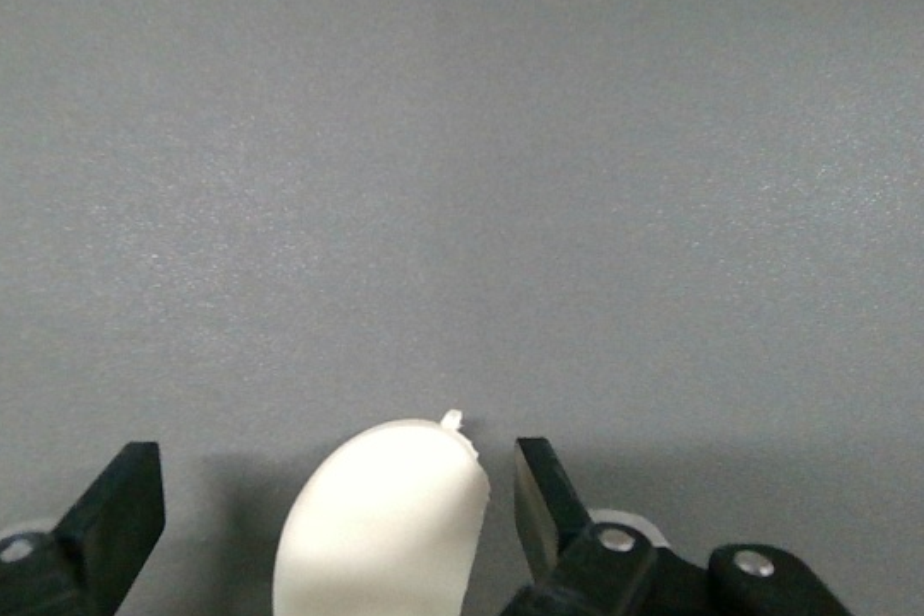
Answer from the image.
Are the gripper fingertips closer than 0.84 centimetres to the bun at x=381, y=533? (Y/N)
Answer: N
